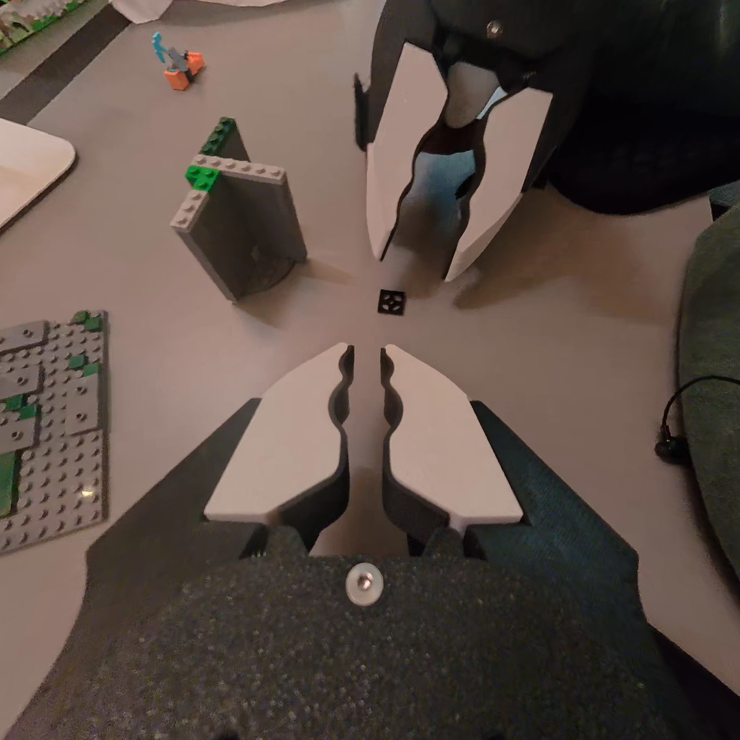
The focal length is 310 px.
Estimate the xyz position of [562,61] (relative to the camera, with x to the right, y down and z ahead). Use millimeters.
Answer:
(86, -139, 139)

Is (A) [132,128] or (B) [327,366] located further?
(A) [132,128]

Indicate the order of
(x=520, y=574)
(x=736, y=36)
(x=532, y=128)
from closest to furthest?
(x=520, y=574) → (x=532, y=128) → (x=736, y=36)

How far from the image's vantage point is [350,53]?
31.2 centimetres

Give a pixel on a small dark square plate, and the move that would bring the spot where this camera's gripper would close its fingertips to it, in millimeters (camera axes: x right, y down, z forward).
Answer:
(392, 303), offset (16, -34, 58)

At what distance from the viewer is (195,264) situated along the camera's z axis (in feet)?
0.710

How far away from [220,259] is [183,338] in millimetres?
58

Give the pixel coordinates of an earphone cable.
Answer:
[668,448]

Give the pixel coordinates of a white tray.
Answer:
(28,168)

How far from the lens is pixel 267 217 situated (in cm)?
18.2

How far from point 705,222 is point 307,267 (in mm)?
289

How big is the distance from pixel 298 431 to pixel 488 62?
0.192 meters

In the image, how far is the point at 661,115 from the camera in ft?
0.786

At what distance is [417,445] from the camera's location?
7.9 cm

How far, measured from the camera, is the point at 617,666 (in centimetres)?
4.2

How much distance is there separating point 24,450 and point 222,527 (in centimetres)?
19.0

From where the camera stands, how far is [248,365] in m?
0.188

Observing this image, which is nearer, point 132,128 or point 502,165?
point 502,165

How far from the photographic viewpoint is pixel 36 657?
137mm

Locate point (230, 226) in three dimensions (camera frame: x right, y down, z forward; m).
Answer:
(-0.079, -0.082, 0.177)
